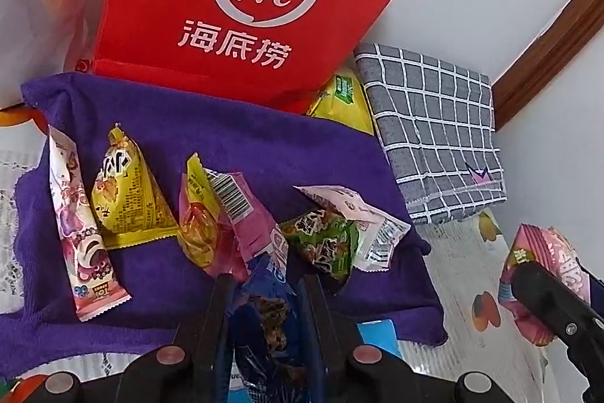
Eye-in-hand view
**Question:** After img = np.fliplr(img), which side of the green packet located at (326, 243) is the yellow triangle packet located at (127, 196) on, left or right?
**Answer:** right

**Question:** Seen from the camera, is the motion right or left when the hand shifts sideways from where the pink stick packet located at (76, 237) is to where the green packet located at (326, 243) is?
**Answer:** right

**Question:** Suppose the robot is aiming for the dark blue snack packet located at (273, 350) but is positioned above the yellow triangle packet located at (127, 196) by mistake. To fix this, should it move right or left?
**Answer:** right

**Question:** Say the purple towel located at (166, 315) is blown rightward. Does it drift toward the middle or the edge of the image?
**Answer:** the middle

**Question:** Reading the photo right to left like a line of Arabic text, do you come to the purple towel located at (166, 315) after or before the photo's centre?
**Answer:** after

